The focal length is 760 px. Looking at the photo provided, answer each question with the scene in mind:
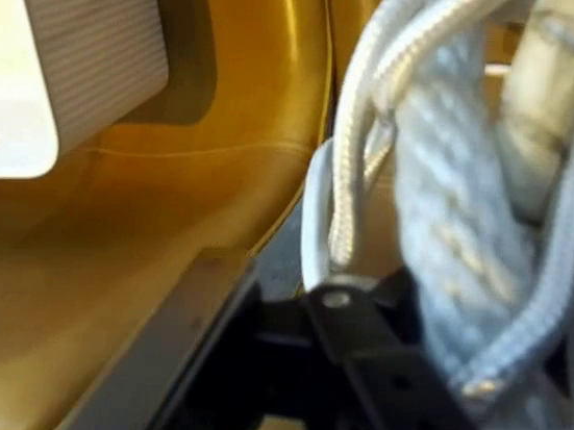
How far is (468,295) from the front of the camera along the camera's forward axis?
0.433ft

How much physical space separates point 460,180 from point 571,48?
0.099 ft

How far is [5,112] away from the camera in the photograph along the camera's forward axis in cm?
62.9

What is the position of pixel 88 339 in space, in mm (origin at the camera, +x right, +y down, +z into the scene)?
(-105, 66, 414)

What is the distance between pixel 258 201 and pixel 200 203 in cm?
5.2

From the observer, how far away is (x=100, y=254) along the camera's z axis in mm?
501

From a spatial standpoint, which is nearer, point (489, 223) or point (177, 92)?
point (489, 223)

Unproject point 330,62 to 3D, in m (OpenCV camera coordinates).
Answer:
(0.029, -0.101, 0.503)

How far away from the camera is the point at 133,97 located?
1.759 feet

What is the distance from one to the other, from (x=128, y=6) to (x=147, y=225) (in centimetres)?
15.1

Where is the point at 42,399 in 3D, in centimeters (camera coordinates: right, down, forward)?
(-11.6, 8.7, 37.4)

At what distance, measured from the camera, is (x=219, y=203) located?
50.3cm

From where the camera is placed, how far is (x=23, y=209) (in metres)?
0.586

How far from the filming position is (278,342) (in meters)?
0.125

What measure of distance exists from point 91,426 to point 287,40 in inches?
17.39

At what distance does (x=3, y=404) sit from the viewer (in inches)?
14.83

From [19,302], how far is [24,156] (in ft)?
0.288

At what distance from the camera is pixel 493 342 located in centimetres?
13.1

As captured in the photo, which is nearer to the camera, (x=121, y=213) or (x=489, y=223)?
(x=489, y=223)

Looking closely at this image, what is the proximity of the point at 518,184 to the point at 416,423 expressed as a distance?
63 millimetres
